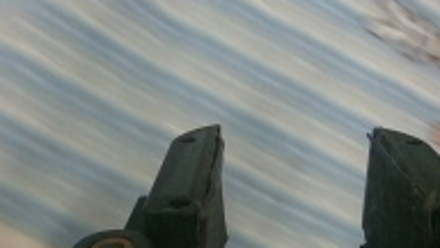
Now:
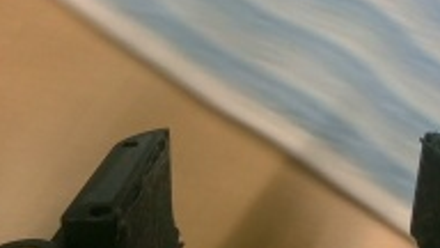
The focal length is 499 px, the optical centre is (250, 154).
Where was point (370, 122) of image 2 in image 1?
out of view
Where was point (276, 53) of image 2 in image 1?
out of view
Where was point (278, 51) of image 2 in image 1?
out of view
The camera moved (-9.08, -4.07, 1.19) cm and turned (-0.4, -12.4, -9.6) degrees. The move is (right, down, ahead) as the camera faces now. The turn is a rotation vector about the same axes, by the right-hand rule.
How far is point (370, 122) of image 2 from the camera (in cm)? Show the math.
Match in image 1: out of view, so can't triangulate
Estimated depth ≈ 16.3 cm
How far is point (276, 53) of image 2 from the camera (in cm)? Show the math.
Match in image 1: out of view, so can't triangulate
Estimated depth ≈ 16.7 cm
